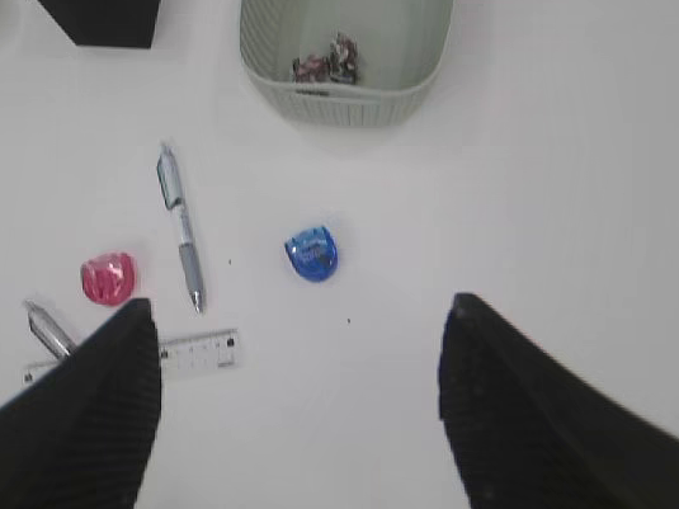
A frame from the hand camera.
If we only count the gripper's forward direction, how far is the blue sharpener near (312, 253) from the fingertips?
Approx. 30.8 centimeters
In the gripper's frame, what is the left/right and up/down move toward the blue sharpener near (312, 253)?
1.8 centimeters to the right, then 17.1 centimeters down
